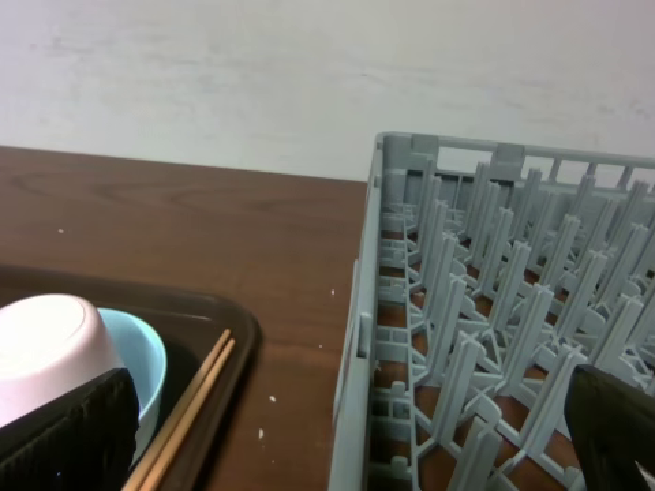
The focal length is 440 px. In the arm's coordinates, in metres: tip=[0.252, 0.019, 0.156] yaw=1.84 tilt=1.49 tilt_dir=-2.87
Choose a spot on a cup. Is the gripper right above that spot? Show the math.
Cup: at (37, 348)
Going straight down, the gripper lands: below the picture
Offset right in the picture ≈ -0.139 m
Offset up in the picture ≈ 0.087 m
Picture right, in the arm's axes = (cos(yaw), sin(yaw)) = (cos(1.84), sin(1.84)) = (-0.266, 0.964)
Picture up, in the arm's axes = (-sin(yaw), cos(yaw)) = (-0.964, -0.266)
Move = offset right × picture right + offset up × picture up = -0.139 × (-0.266, 0.964) + 0.087 × (-0.964, -0.266) = (-0.047, -0.157) m
Target = tip + move = (0.252, 0.019) + (-0.047, -0.157) = (0.205, -0.138) m
Distance to move = √((-0.047)² + (-0.157)²) = 0.164 m
Lined up (within 0.02 m)? 0.164 ≥ 0.02, so no
